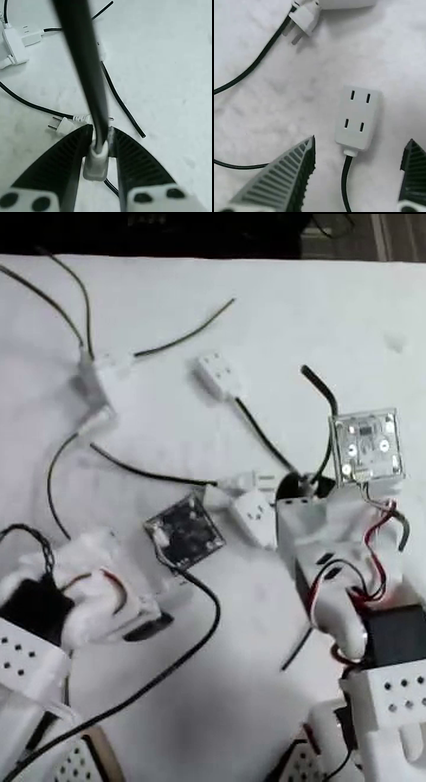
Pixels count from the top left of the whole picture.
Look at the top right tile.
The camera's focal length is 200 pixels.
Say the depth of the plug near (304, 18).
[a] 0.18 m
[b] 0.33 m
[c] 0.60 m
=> a
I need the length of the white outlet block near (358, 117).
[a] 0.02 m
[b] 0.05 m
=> b
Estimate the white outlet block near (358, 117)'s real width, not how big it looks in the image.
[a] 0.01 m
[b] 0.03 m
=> b
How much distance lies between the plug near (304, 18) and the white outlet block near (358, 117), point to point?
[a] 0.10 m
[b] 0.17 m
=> a
